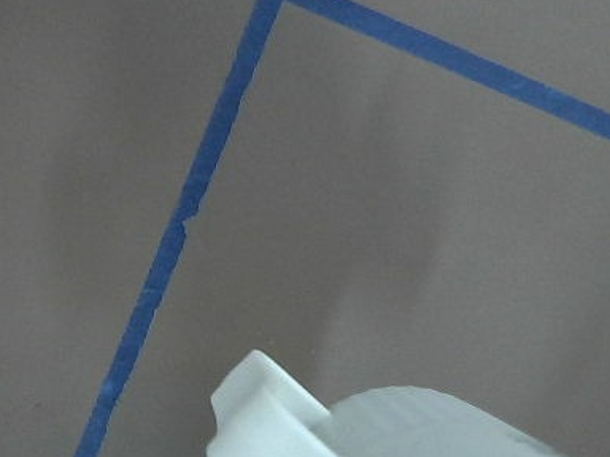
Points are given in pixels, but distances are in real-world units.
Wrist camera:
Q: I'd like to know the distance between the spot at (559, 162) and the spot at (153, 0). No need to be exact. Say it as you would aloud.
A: eighteen centimetres
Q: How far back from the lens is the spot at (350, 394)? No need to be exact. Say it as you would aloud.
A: thirty-four centimetres
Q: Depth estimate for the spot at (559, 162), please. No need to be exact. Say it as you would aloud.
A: thirty-three centimetres
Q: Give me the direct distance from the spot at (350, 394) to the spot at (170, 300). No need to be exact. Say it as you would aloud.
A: nine centimetres
